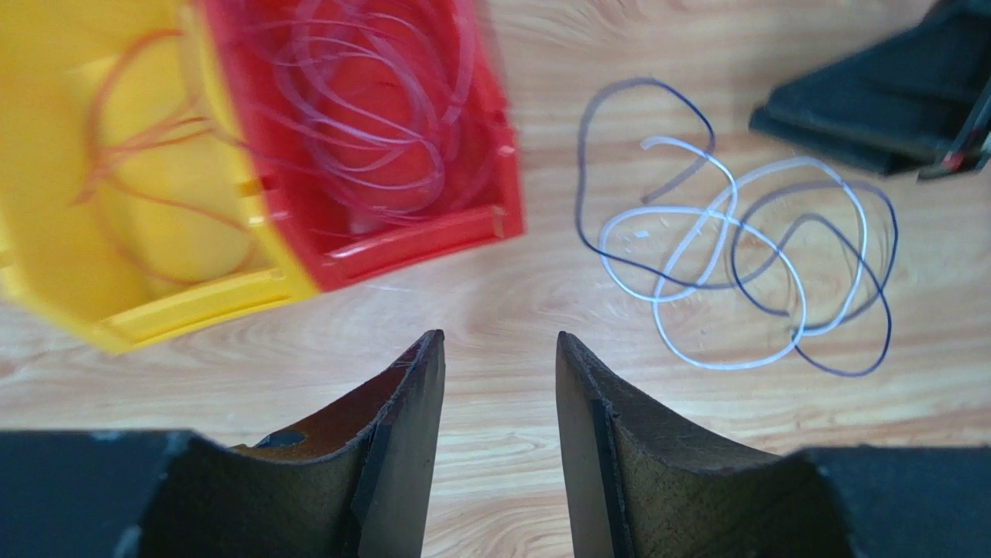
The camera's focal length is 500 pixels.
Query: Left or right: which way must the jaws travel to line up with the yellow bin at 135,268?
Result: left
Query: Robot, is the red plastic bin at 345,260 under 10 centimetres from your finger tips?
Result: no
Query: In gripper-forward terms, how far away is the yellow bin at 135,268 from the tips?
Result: about 11 centimetres
